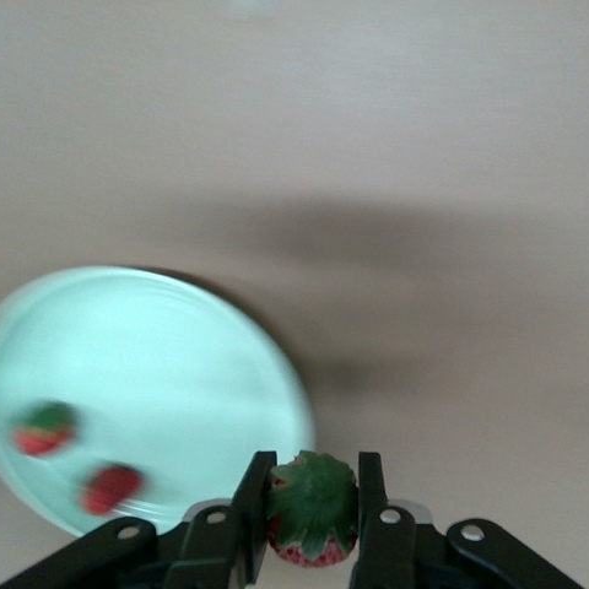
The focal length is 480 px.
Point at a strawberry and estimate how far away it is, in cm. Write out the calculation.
Position in the image: (312, 496)
Edge pixels: (311, 452), (311, 566)
Size in the image = 566 - 452 = 114 px
Actual size ≈ 3.2 cm
Depth = focal length * actual size / size in the image = 480 * 3.2 / 114 = 13.5 cm
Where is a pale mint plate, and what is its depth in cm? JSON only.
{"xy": [178, 387], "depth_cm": 29.8}
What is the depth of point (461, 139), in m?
0.25
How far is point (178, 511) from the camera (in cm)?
32.4
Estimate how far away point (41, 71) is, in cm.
24.8
